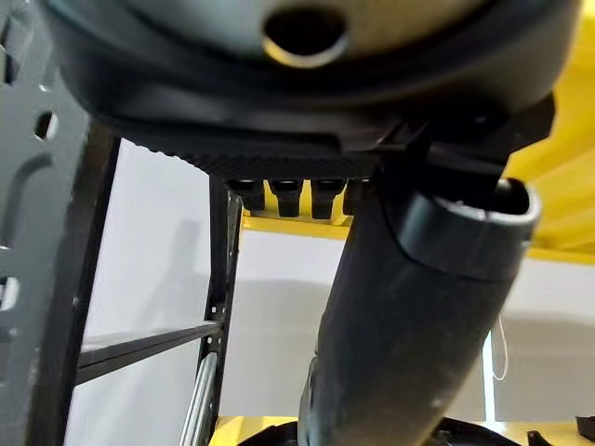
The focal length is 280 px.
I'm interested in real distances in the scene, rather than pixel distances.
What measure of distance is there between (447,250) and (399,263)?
12 millimetres

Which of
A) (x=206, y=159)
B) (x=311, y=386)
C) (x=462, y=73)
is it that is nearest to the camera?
(x=462, y=73)

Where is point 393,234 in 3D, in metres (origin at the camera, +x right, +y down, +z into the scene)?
(0.020, 0.000, 0.068)

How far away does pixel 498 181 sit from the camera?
0.064 metres

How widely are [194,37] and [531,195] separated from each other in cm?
7.6

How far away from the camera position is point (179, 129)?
58mm

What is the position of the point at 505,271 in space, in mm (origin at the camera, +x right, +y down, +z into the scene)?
(44, 9, 64)

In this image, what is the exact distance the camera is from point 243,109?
0.184 feet

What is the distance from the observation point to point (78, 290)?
0.119m

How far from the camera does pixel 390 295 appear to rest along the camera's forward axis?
7.5 cm

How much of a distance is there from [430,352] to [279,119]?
6.9 centimetres

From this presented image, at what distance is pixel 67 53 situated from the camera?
0.048 meters

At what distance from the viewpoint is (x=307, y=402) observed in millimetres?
108

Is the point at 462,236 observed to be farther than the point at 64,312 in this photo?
No

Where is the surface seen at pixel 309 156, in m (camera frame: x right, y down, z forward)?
(0.000, -0.019, 0.068)

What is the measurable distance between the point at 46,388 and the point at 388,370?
4.96 inches

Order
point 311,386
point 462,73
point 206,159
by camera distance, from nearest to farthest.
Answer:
1. point 462,73
2. point 206,159
3. point 311,386

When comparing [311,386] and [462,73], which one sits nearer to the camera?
[462,73]

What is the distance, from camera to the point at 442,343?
0.240 ft

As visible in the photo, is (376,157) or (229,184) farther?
(229,184)

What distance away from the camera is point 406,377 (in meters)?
0.080

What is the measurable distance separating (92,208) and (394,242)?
0.442 feet
